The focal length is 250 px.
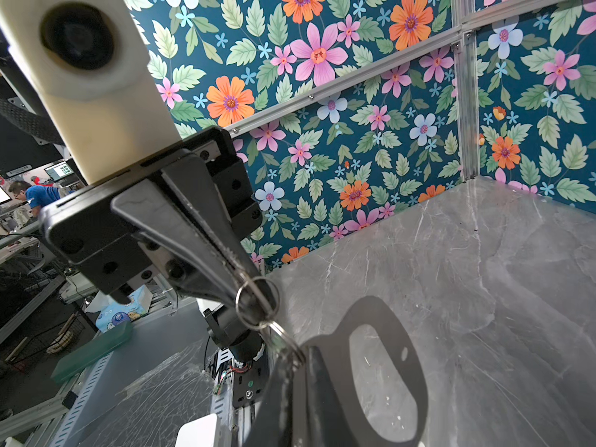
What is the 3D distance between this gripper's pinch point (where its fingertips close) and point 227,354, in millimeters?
536

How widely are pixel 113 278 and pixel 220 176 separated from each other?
0.256ft

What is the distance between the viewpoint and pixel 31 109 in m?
0.148

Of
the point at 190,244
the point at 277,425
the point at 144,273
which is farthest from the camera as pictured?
the point at 144,273

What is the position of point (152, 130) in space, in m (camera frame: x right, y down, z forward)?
(-0.077, -0.046, 0.131)

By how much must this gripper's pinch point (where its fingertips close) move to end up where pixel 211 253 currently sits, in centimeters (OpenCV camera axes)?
(-3.4, -3.6, 0.5)

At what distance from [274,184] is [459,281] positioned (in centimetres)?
50.9

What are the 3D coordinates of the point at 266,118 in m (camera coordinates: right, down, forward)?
(-0.082, -0.257, 0.646)

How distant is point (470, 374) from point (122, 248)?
1.529 feet

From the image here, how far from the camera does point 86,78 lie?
8.8 centimetres

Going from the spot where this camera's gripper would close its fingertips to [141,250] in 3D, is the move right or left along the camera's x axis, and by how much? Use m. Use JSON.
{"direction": "left", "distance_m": 0.085}

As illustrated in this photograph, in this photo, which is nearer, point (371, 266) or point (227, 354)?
point (227, 354)

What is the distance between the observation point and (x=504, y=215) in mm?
599

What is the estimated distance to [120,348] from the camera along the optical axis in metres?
0.717

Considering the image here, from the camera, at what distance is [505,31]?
0.562 m

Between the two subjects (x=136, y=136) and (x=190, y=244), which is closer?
(x=190, y=244)

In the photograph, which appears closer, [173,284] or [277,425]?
[277,425]

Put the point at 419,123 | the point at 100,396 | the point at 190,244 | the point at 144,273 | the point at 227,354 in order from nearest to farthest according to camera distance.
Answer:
the point at 190,244
the point at 144,273
the point at 227,354
the point at 100,396
the point at 419,123

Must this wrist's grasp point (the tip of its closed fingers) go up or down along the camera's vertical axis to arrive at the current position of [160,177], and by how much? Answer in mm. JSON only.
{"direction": "up", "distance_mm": 69}

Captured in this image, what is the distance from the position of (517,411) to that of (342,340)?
0.256 meters

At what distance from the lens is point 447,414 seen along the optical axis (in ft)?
1.146

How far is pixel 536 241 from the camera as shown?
1.682 ft

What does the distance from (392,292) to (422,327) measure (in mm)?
94

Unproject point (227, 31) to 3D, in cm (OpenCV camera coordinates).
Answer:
(-16.8, -42.6, 57.9)

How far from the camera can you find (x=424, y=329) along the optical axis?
453 mm

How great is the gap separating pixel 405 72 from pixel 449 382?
0.687 m

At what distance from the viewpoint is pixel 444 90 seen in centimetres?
71.8
